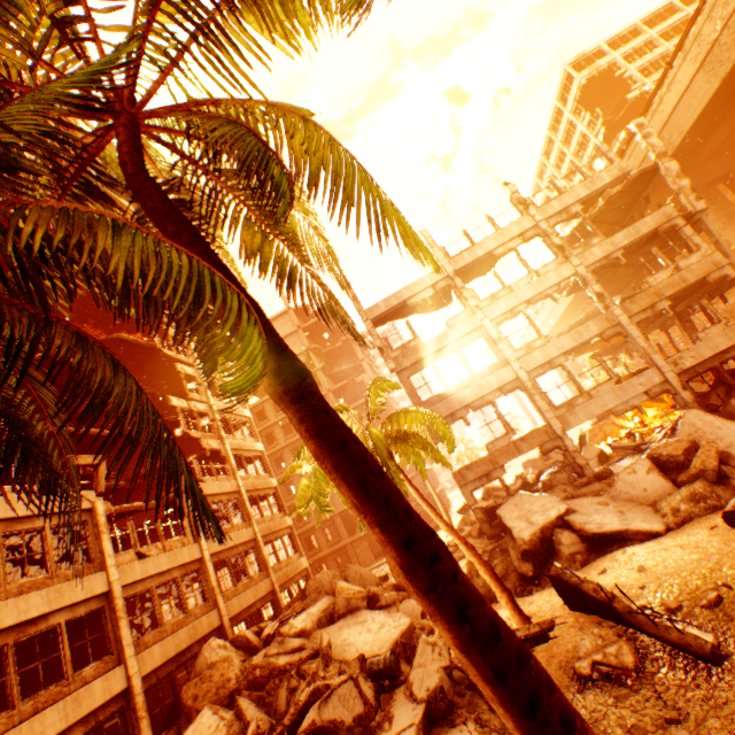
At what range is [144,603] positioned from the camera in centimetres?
2208

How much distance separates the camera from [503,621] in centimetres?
220

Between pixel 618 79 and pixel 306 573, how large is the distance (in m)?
71.9

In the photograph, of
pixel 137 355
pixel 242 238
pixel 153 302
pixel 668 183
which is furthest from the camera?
pixel 137 355

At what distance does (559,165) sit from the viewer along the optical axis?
62.8 meters

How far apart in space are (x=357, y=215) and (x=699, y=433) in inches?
599

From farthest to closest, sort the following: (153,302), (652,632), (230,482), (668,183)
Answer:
(230,482), (668,183), (652,632), (153,302)

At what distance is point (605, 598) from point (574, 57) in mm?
65319

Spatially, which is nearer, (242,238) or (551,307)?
(242,238)

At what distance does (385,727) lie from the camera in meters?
8.17

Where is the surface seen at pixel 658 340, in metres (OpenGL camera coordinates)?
(47.31, 4.39, -59.72)

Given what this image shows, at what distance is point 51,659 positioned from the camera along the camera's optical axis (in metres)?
16.7

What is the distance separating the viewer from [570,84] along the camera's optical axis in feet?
171

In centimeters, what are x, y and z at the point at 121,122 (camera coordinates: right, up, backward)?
(-281, 280, -419)

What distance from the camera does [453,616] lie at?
213 cm

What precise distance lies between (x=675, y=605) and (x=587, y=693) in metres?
2.48

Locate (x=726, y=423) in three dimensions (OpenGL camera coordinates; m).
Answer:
(12.61, -1.96, -12.91)

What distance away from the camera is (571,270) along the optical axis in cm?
1748

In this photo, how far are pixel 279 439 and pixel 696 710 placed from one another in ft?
134

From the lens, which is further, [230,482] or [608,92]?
[608,92]

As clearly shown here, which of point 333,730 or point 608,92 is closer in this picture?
point 333,730

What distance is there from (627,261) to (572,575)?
60.4 feet

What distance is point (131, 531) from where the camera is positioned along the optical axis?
15.0 metres
